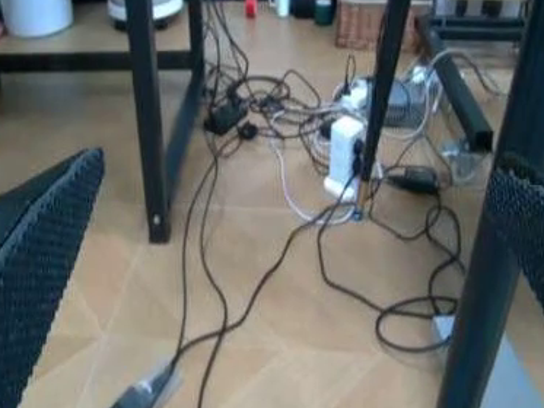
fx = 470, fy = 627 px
**Question:** If you measured from the camera, would pixel (191, 222) or pixel (57, 79) be closer?
**Answer:** Pixel (191, 222) is nearer.

**Question:** Figure out whether pixel (324, 188) or pixel (282, 10) is nearer the camera.
**Answer:** Pixel (324, 188) is nearer.

**Question:** Say the depth of pixel (250, 178).
**Answer:** I'd estimate 144 centimeters.

**Question:** Let me check the distance from pixel (324, 188) to pixel (191, 222).
**Answer:** About 40 centimeters, straight-line.

**Question:** i need the depth for pixel (258, 131)
**Answer:** About 164 centimeters from the camera.

**Question:** Compute the depth of pixel (161, 398) in camera coordinates.
**Answer:** 93 centimeters or so.

